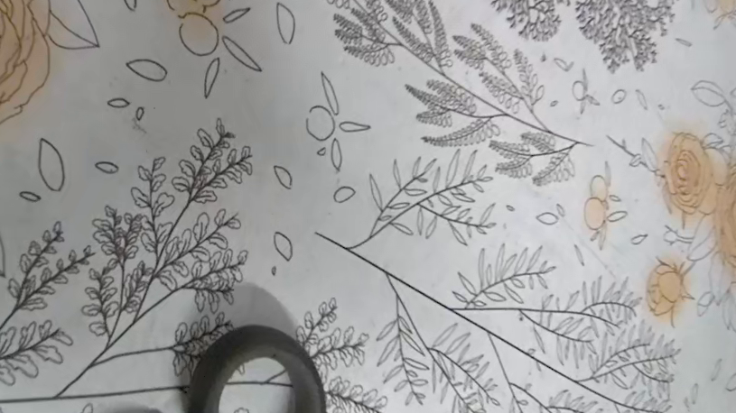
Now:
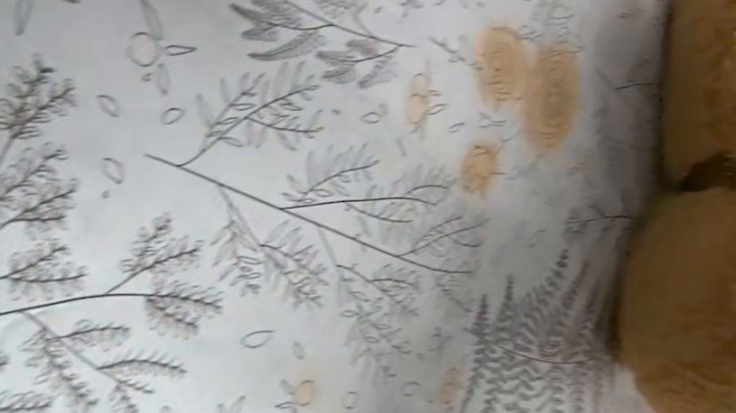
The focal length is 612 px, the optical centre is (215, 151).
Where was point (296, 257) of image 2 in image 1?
[465, 367]
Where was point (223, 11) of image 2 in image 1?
[398, 91]
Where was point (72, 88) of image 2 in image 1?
[250, 156]
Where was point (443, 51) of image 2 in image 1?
[623, 153]
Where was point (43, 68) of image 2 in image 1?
[225, 133]
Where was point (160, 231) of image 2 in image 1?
[325, 318]
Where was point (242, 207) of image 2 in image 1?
[409, 302]
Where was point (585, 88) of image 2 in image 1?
out of view
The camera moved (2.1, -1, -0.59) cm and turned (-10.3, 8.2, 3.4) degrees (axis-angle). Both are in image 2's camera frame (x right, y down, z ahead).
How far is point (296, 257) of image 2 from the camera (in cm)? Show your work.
Match in image 1: (465, 367)
Lens distortion: small, but non-square pixels can throw off triangulation
Depth by eye ≈ 19.1 cm
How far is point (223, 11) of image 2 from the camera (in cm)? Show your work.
Match in image 1: (398, 91)
Lens distortion: small, but non-square pixels can throw off triangulation
Depth by eye ≈ 16.6 cm
